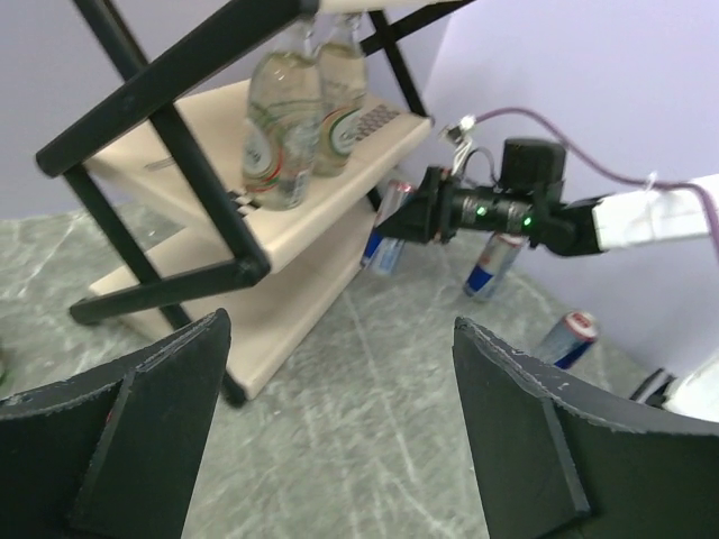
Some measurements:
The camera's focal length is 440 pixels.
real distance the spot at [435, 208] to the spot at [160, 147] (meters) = 0.33
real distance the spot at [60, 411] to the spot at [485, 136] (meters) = 0.94
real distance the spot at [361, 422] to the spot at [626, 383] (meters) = 0.48
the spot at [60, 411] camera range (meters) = 0.07
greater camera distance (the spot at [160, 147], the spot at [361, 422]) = spot at [361, 422]
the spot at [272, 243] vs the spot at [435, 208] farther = spot at [435, 208]
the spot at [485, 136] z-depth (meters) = 0.90
